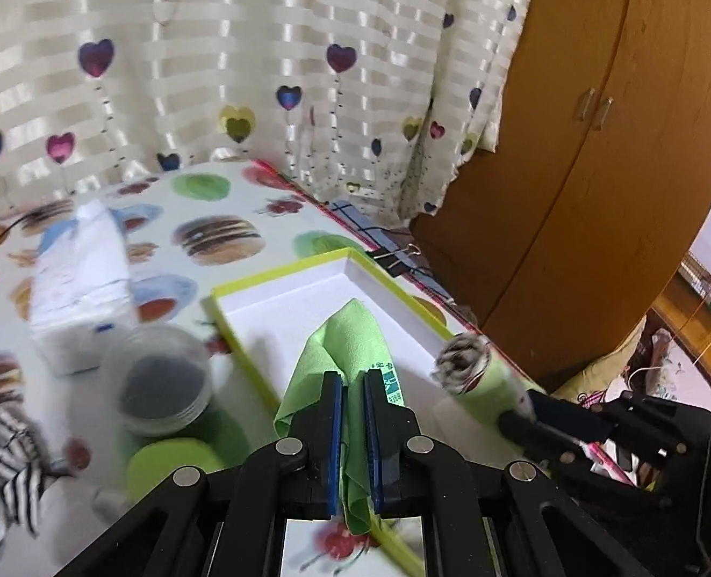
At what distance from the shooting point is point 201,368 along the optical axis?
0.17m

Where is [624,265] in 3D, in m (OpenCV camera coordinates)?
(0.705, -0.063, 0.655)

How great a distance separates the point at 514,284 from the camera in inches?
36.62

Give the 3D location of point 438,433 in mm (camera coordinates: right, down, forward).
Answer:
(63, 109, 227)

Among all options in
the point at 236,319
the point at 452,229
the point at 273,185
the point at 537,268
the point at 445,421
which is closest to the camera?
the point at 445,421

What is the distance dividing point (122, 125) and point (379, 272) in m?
0.46

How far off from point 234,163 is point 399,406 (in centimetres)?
52.4

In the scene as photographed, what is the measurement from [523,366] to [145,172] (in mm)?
1148

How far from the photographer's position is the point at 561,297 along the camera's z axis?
0.82 metres

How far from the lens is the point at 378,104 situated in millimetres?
676

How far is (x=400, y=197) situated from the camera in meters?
0.99

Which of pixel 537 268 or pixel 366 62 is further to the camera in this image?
pixel 537 268

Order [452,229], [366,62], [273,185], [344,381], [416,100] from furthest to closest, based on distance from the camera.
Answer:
[452,229] → [416,100] → [366,62] → [273,185] → [344,381]

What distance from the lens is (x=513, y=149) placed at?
2.624ft

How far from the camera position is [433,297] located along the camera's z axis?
0.37 meters

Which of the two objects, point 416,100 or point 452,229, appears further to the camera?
point 452,229

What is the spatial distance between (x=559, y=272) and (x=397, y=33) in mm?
746

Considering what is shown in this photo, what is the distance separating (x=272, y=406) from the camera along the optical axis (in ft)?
0.70

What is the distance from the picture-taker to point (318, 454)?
76mm

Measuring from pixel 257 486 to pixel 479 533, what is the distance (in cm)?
4.6

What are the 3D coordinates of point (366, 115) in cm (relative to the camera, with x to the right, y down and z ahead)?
(2.5, -38.8, 66.9)

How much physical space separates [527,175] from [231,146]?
2.468ft

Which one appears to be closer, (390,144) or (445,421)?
(445,421)
